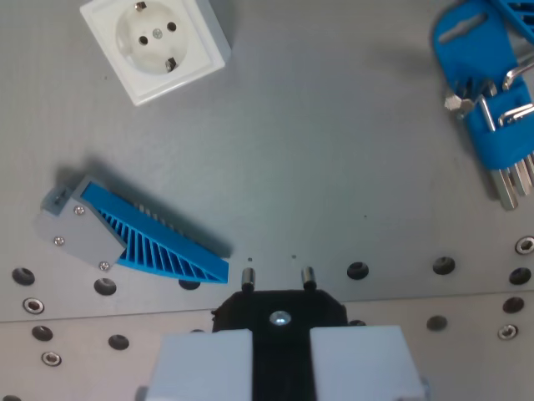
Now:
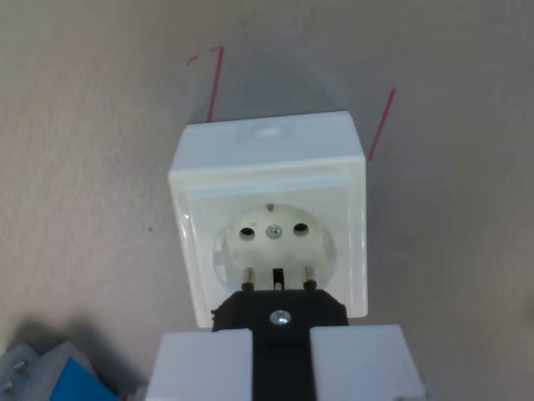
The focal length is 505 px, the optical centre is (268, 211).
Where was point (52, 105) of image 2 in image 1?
[23, 14]
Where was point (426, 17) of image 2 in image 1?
out of view
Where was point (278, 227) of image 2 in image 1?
[159, 30]
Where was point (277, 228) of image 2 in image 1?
[159, 31]
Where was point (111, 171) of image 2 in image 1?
[68, 45]
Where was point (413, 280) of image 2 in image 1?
[279, 59]
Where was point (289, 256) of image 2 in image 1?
[172, 48]
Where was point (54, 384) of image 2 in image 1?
[82, 190]
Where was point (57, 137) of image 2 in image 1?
[32, 33]
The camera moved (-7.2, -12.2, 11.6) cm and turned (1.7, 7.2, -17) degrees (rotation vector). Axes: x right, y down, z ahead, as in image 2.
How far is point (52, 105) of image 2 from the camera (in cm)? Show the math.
Same point in image 1: (23, 14)
Lens distortion: small
Without the rotation = (23, 14) rotated by (-1.7, -7.2, 17) degrees = (16, -57)
Shift in y = -57 - 105 = -162 px
Pixels from centre = -57 - 211 = -268 px
Depth = (focal length × move down - pixels from centre × move ahead) / shift = (505 × (-12.2) - (-268) × 11.6) / (-162) = (-6161 - (-3108.8)) / (-162) = -3052.2 / (-162) = 18.8 cm
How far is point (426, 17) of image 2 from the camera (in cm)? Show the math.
Same point in image 1: out of view, so can't triangulate
Depth ≈ 17.9 cm
